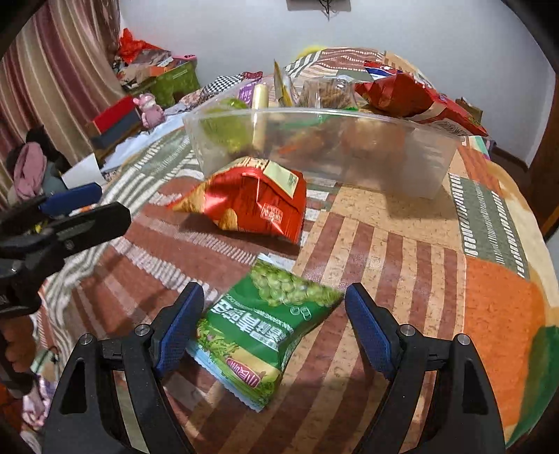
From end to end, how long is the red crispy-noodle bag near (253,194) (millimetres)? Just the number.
83
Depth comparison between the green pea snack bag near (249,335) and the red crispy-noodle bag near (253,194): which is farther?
red crispy-noodle bag
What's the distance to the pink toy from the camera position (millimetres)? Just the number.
836
